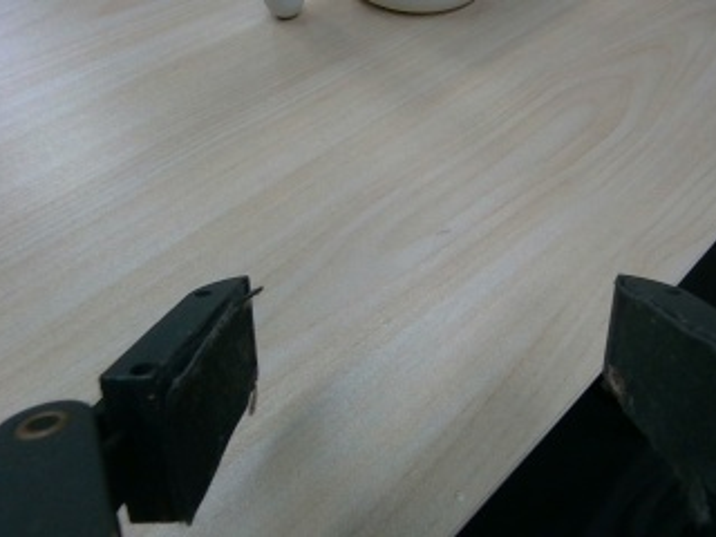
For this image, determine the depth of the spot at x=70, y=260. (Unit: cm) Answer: I'd say 14.5 centimetres.
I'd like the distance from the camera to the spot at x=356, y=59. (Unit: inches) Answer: The spot at x=356, y=59 sits about 7.8 inches away.
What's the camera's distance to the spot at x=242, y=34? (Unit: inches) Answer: About 8.2 inches from the camera.
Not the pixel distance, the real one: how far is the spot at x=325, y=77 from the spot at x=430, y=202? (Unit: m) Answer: Looks like 0.074 metres.
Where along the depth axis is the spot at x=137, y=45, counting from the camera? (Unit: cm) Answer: About 20.6 centimetres from the camera.
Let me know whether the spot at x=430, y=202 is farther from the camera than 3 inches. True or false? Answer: true
